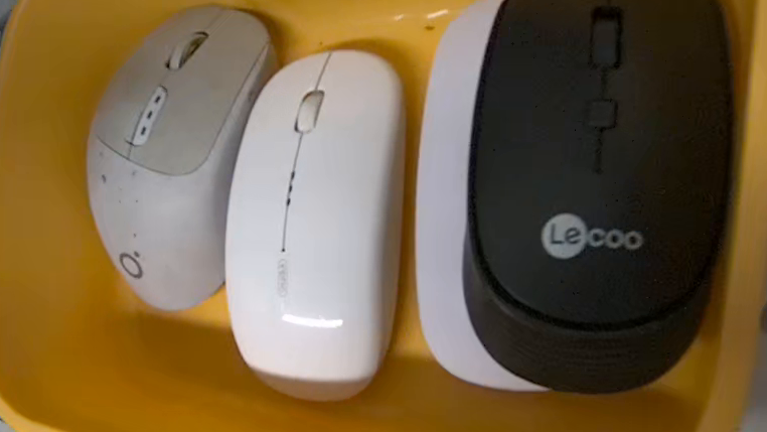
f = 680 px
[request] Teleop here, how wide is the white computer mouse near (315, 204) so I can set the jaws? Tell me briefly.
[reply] 5.8 cm, roughly.
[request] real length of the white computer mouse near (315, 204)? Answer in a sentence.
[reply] That's around 10.9 cm.
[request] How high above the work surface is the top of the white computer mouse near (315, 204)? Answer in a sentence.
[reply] It reaches 3.6 cm.
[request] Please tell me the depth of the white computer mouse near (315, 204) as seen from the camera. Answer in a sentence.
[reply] The depth is 21.2 cm.
